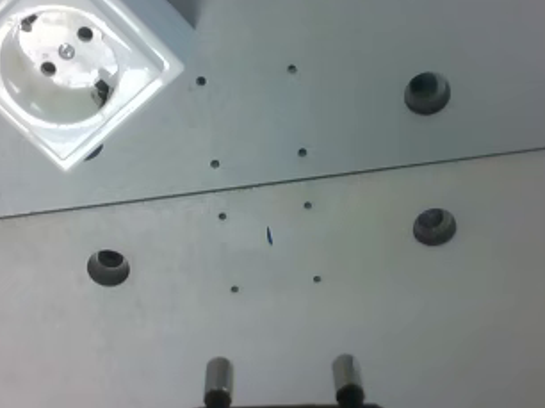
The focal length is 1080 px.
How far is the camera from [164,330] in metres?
0.476

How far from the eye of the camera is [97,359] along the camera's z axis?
0.480 m

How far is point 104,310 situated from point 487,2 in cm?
19.8

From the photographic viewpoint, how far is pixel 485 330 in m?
0.482

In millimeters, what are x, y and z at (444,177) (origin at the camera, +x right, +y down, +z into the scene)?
(69, -11, 450)

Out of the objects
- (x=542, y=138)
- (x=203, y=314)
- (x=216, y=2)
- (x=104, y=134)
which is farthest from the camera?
(x=203, y=314)

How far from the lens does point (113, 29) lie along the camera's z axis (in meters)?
0.367

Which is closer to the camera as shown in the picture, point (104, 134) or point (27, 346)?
point (104, 134)

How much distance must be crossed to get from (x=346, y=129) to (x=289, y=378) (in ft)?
0.390

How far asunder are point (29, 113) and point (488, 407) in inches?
9.74

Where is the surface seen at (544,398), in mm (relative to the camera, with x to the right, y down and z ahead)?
(121, 86, 500)

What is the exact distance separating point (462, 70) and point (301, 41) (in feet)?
0.204

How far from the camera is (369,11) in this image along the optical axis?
1.373ft

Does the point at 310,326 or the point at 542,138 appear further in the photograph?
the point at 310,326

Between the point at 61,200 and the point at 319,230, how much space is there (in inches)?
4.11

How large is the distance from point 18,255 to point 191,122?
92mm

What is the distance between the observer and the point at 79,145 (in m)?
0.385

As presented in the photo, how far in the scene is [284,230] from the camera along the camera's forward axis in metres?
0.457

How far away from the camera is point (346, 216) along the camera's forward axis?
1.492ft

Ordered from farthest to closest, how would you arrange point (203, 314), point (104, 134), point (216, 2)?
point (203, 314) > point (216, 2) > point (104, 134)

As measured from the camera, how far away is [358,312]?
1.560 ft

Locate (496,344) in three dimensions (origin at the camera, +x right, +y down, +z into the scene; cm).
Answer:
(9.7, 6.1, 48.6)

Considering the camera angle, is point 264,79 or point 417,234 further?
point 417,234
